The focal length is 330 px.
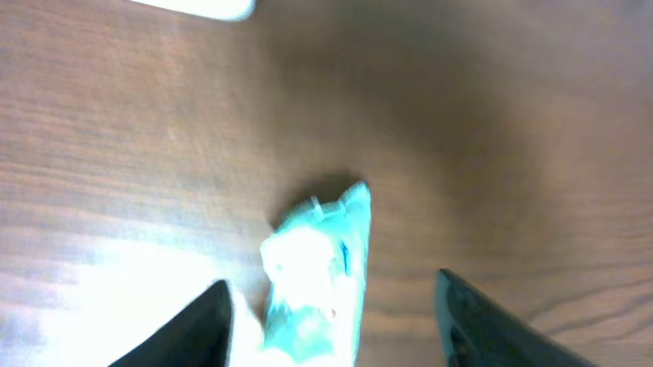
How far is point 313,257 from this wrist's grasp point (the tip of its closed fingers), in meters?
0.055

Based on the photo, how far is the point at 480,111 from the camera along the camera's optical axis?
227 mm

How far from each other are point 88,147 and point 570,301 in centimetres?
35.5

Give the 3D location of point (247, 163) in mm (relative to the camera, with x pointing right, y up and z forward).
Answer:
(-44, 11, 191)

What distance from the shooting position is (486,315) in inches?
2.62

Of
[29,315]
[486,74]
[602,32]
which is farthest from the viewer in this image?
[602,32]

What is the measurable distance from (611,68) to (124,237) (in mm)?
359

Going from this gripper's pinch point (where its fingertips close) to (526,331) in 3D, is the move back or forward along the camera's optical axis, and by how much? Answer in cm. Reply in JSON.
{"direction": "back", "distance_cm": 3.4}

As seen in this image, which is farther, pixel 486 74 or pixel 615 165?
pixel 615 165

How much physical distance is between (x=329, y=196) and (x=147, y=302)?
0.120m

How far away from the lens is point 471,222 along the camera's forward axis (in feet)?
0.767

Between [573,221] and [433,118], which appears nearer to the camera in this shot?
[433,118]

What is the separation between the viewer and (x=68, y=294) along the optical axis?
17.4 centimetres

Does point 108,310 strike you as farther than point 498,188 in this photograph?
No

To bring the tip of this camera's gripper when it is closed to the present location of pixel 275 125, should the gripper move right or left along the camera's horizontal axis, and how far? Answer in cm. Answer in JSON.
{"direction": "left", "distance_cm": 2.8}

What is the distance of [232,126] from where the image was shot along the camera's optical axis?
7.37 inches

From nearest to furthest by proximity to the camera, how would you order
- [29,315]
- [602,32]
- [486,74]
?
[29,315]
[486,74]
[602,32]

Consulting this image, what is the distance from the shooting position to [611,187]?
265mm

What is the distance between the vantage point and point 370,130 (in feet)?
0.683

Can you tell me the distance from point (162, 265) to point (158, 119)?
0.265 feet

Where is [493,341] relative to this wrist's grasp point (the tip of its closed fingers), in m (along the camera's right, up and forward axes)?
(0.031, 0.006, -0.035)

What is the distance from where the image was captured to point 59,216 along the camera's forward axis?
17.0 cm

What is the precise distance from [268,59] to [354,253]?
0.387ft

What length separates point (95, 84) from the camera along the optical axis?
0.552 ft

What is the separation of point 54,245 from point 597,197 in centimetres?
37.1

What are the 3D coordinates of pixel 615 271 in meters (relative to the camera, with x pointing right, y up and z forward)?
(0.245, -0.075, 0.275)

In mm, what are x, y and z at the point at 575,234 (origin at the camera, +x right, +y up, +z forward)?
(200, -42, 260)
